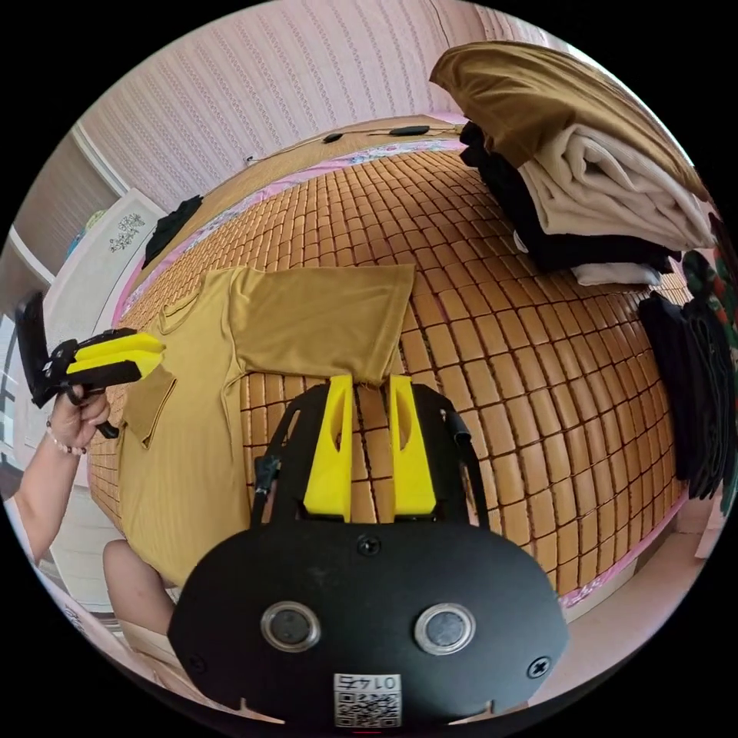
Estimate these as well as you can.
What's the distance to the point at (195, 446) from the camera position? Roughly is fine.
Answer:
25 cm
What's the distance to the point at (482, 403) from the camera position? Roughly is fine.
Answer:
18 cm
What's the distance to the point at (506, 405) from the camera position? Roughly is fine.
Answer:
17 cm
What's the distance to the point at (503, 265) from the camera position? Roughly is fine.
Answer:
22 cm
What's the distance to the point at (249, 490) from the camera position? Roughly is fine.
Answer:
20 cm
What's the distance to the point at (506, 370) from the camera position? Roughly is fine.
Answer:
18 cm
